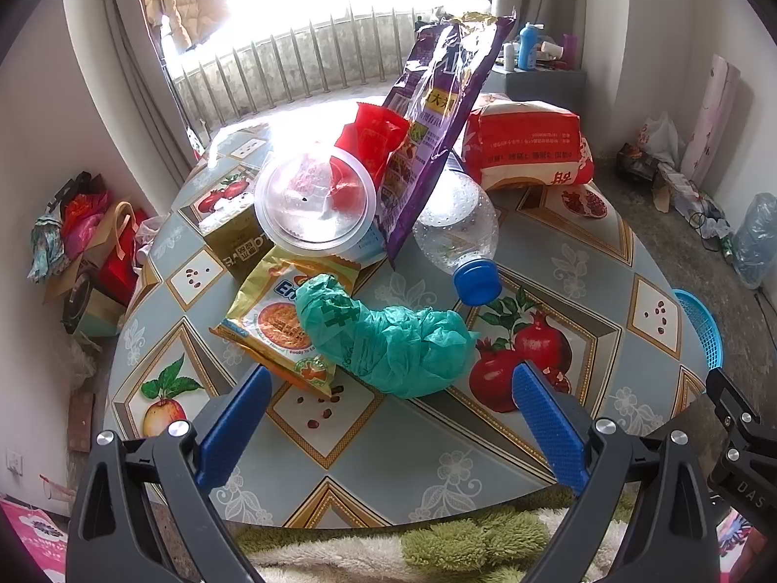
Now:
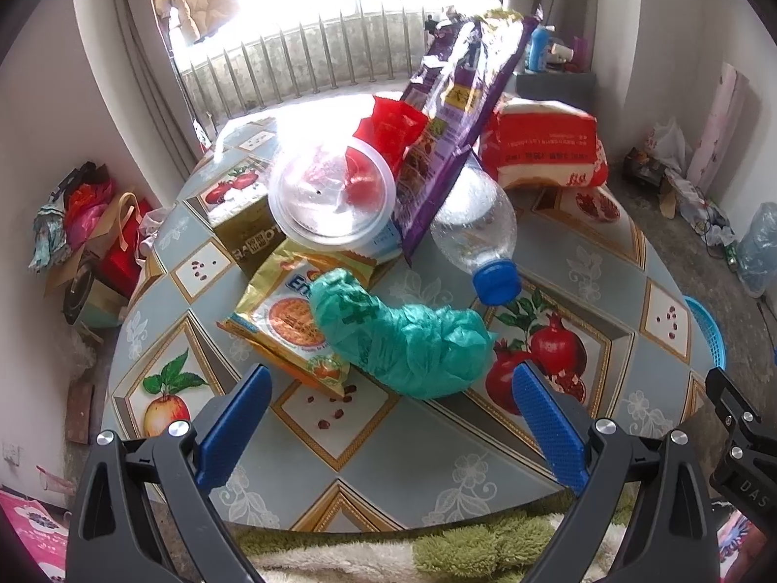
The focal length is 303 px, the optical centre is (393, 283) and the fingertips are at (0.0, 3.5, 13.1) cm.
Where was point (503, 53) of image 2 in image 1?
[478, 56]
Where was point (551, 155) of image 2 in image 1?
[534, 155]
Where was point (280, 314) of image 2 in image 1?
[269, 318]
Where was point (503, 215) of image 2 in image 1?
[484, 217]
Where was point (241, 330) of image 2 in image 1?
[232, 335]
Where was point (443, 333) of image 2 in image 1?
[423, 334]
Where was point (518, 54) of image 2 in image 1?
[491, 57]
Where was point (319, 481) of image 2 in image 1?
[310, 479]
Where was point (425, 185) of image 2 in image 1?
[407, 189]
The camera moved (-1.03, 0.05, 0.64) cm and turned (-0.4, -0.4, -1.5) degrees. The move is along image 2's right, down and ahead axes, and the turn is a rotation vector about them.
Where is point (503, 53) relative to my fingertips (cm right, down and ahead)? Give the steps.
Match in image 1: (478, 56)
Lens distortion: too large to triangulate
Estimated depth ≈ 14.5 cm
Right of the camera ≈ 7.2 cm
Down from the camera ≈ -15.0 cm
From the fingertips = (right, down, depth) − fingertips = (7.2, -15.0, 14.5) − (0.0, 3.5, 13.1) = (7.2, -18.5, 1.4) cm
If I closed now, would that point be between the fingertips? no
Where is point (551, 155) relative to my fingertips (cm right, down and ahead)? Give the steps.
Match in image 1: (534, 155)
Lens distortion: too large to triangulate
Estimated depth ≈ 24.8 cm
Right of the camera ≈ 15.4 cm
Down from the camera ≈ -12.4 cm
From the fingertips = (right, down, depth) − fingertips = (15.4, -12.4, 24.8) − (0.0, 3.5, 13.1) = (15.4, -15.9, 11.7) cm
If I closed now, would that point be between the fingertips? no
